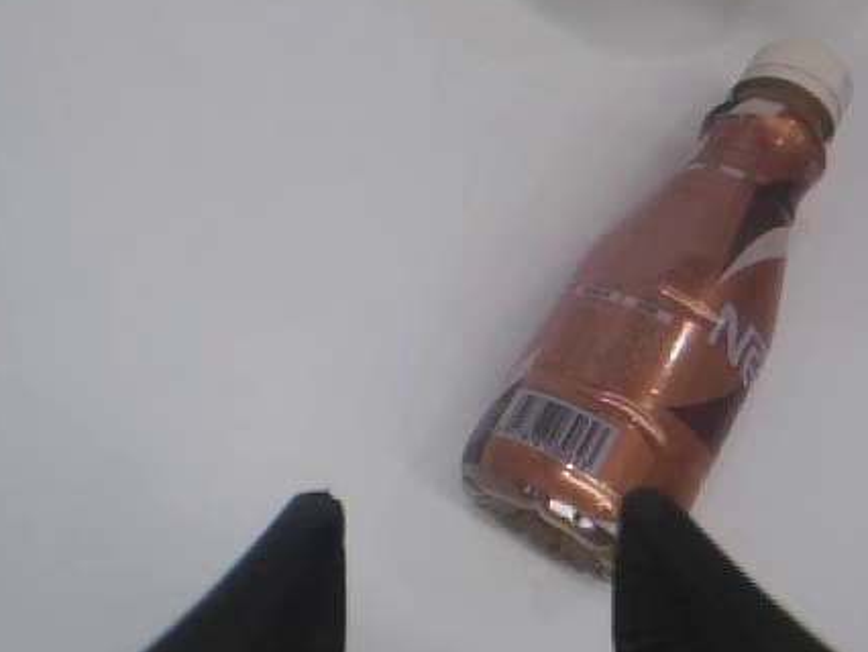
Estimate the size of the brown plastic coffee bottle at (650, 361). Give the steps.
Actual size ≈ 16.3 cm
Opposite edges: (536, 540), (840, 65)
Apparent size = √((840 − 536)² + (540 − 65)²) = 564 px
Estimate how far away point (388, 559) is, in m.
0.277
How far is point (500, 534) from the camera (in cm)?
28.1
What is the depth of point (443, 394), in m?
0.293
